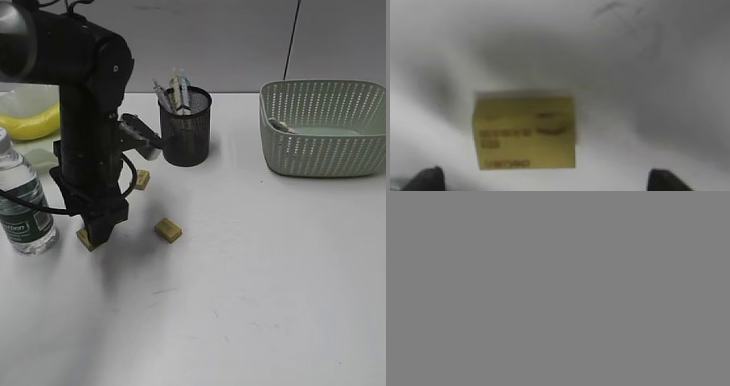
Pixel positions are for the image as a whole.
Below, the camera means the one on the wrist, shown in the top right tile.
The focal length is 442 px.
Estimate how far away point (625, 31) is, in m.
0.133
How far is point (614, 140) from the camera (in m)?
0.153
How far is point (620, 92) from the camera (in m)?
0.143
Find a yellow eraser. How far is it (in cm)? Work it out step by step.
Position in the image: (525, 131)
Edge pixels: (472, 131), (575, 129)
Span in pixels = sqrt((575 - 472)^2 + (131 - 129)^2) = 103 px
True span: about 3.3 cm
Depth = focal length * true span / span in pixels = 442 * 3.3 / 103 = 14.2 cm
